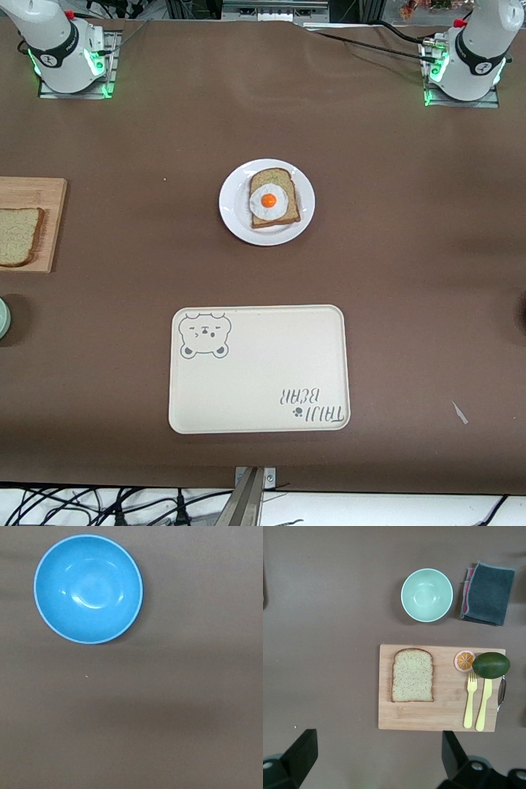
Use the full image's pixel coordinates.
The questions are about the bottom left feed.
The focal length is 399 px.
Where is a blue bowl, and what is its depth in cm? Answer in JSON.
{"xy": [87, 590], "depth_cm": 52.9}
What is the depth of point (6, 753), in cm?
58.3
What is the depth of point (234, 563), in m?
0.536
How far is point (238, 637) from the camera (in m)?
0.554
